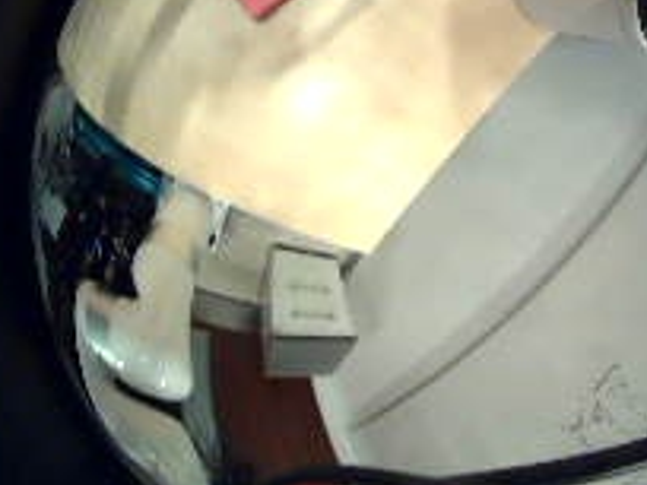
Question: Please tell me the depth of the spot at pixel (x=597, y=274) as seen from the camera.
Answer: 0.331 meters

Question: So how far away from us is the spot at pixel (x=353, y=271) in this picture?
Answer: 1.500 meters

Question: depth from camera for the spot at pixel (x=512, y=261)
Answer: 0.592 meters

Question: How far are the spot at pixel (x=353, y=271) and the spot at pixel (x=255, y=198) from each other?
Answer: 1.152 meters

